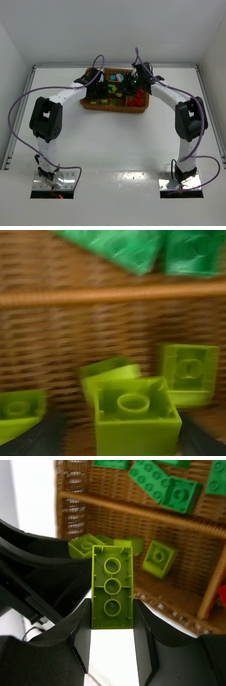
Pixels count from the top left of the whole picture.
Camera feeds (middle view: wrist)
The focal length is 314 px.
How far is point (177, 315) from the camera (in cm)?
22.0
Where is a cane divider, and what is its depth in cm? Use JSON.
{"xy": [113, 295], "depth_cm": 15.4}
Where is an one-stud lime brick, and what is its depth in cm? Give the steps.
Location: (132, 415)
Endpoints: (95, 423), (178, 417)
Span in the image = √((178 − 95)² + (423 − 417)²) = 83 px
Actual span ≈ 3.4 cm
Depth = focal length × actual span ÷ span in the image = 314 × 3.4 ÷ 83 = 12.9 cm
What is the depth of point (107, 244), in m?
0.186
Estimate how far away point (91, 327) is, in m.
0.207
